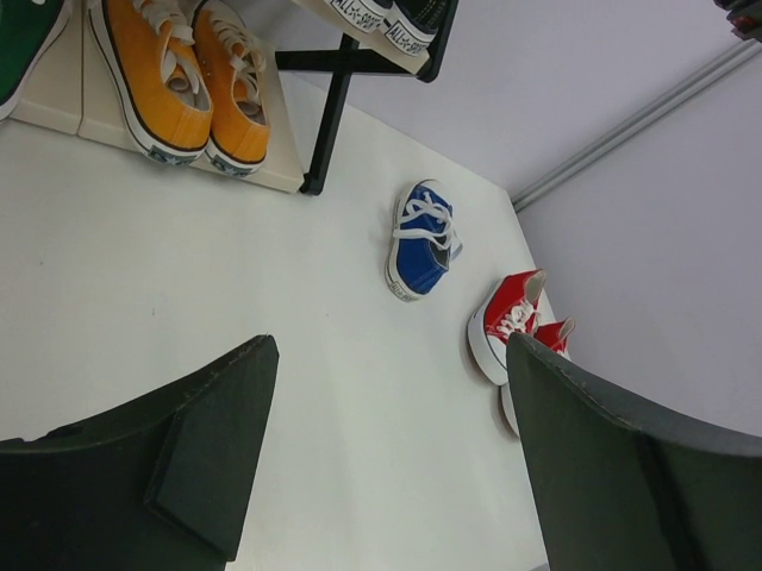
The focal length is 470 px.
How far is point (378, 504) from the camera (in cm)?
44.9
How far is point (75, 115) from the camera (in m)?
0.395
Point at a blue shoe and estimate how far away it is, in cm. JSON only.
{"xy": [424, 237], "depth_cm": 61.2}
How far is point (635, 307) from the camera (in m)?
0.869
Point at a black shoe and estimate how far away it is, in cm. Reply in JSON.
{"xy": [411, 24], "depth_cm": 36.6}
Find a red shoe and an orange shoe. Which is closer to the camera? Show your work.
Red shoe: at (508, 309), depth: about 69.9 cm
Orange shoe: at (144, 36), depth: about 41.7 cm
Comparison: 41.7 < 69.9
Closer: orange shoe
